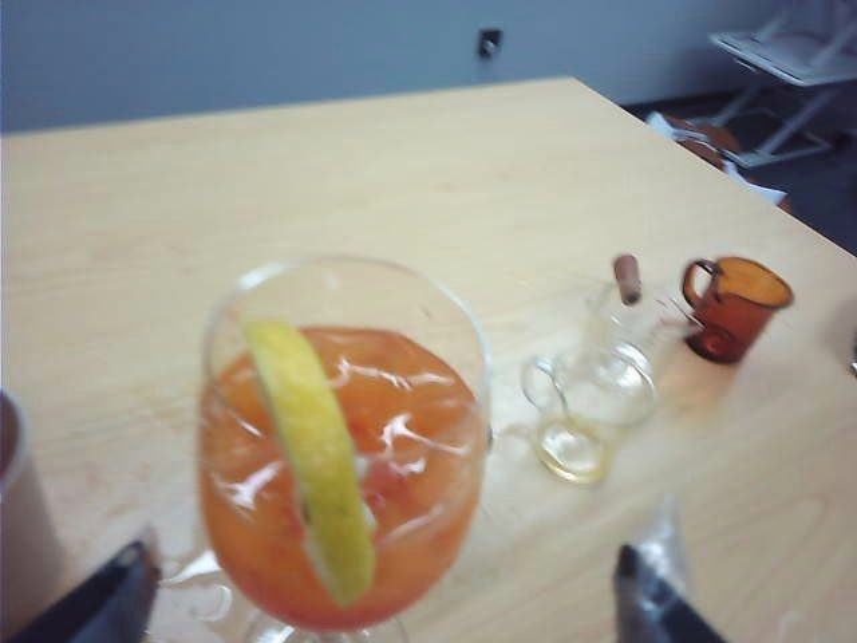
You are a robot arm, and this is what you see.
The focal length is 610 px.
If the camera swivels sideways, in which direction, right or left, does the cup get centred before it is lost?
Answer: Right
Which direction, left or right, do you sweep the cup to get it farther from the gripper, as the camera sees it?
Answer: Right
